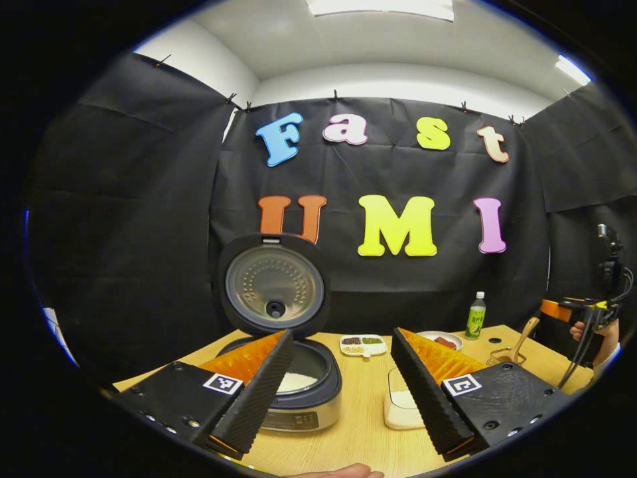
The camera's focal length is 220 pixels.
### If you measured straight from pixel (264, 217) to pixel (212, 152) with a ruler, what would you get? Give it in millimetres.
506

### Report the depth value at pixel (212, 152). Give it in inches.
35.6

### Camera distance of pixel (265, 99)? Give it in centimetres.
113.8

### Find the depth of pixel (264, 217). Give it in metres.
0.913

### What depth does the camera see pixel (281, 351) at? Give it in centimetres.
12.0

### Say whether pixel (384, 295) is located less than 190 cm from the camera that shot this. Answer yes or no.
Yes.

